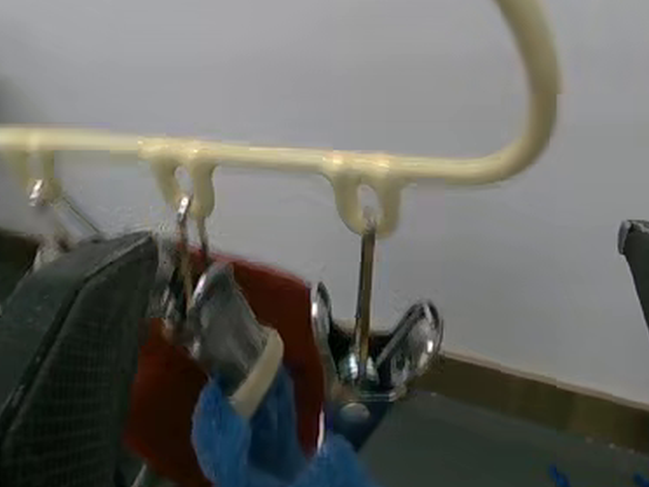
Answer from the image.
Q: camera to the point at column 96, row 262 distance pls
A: 8.6 cm, roughly.
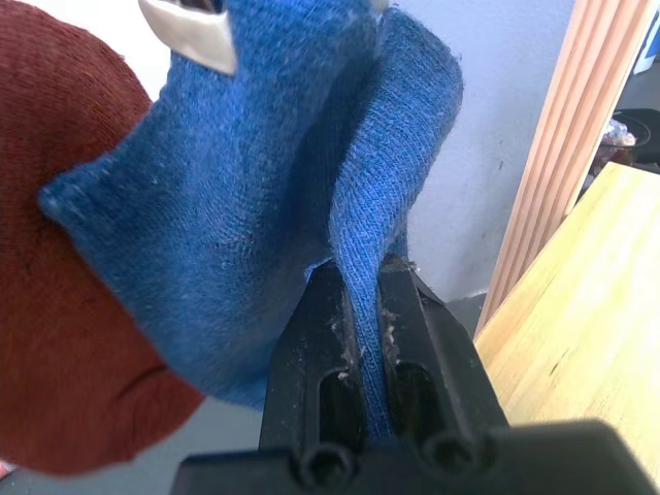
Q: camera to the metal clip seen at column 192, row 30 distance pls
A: 5.9 cm, roughly.
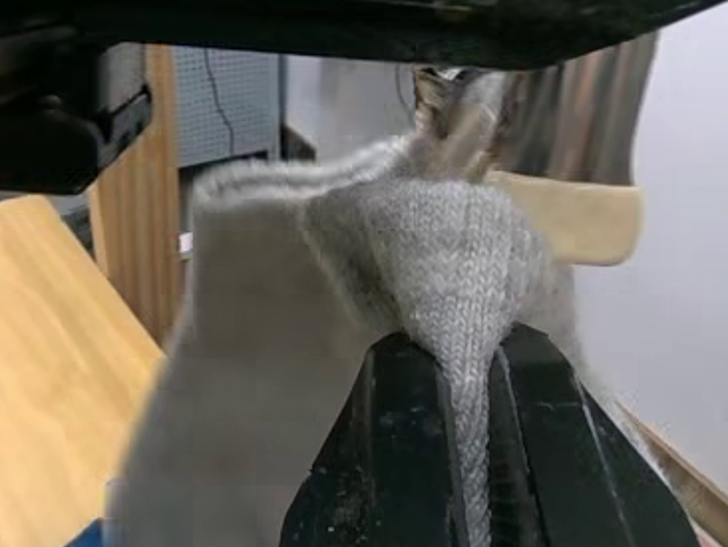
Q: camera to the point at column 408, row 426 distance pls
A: 7.1 cm, roughly.
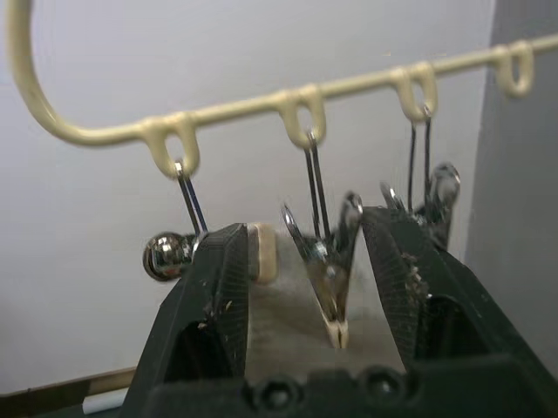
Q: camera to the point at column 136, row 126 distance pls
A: 10.7 cm, roughly.
